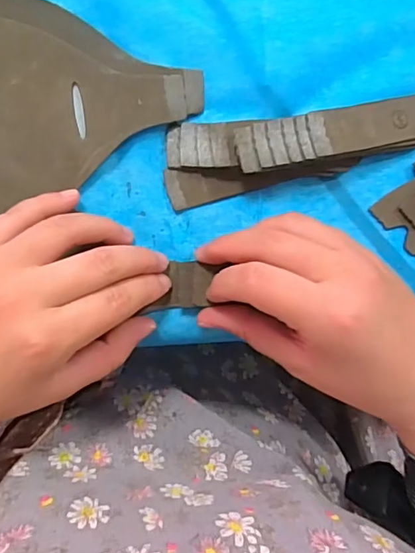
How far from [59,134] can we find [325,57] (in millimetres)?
164

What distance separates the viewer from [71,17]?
28.2 centimetres

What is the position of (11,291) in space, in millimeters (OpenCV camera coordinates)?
(-90, 7, 231)

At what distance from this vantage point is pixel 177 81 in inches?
11.39

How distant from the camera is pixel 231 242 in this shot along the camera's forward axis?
0.893 ft

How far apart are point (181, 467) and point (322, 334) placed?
12.6 centimetres

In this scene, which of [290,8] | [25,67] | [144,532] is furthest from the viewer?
[290,8]

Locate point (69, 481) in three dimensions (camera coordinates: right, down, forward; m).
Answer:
(-0.073, 0.108, 0.272)

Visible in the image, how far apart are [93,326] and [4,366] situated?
0.043m

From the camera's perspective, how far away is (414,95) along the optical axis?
32.2 cm

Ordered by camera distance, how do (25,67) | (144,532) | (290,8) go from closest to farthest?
(144,532) < (25,67) < (290,8)

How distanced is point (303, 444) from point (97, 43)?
0.312 metres

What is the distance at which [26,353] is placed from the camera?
0.227 meters

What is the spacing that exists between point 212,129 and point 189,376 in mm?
198

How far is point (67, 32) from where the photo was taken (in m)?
0.280

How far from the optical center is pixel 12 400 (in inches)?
9.57

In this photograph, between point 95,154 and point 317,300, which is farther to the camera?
point 95,154

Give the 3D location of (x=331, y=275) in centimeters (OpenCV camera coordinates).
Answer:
(5.8, 0.0, 24.7)

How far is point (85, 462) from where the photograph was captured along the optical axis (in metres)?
0.295

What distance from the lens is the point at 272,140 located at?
287 mm

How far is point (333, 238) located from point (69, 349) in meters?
0.139

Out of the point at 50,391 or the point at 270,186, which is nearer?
the point at 50,391

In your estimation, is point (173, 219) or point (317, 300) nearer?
point (317, 300)
